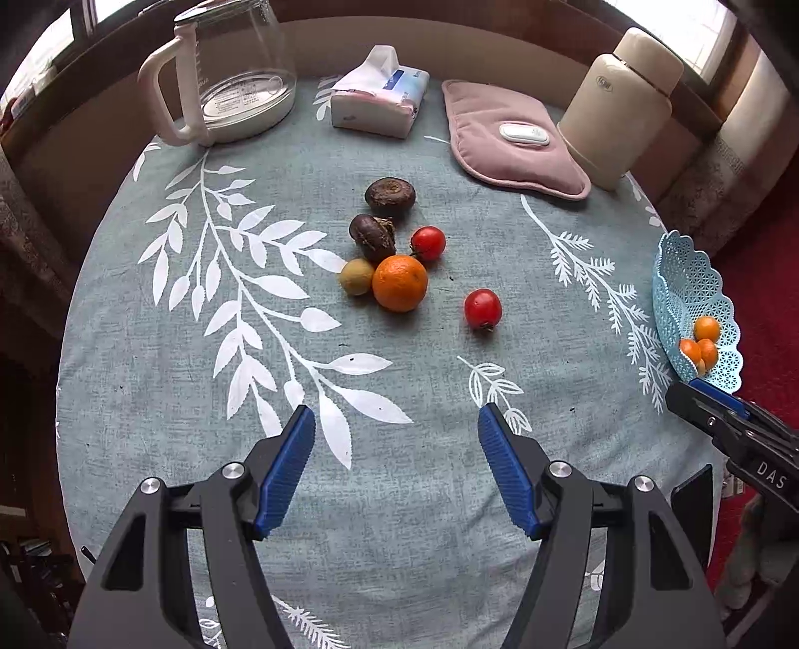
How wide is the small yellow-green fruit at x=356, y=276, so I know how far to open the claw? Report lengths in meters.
0.024 m.

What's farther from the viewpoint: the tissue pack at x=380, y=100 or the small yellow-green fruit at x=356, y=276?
The tissue pack.

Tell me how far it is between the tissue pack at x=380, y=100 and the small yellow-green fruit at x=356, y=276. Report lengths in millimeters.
212 mm.

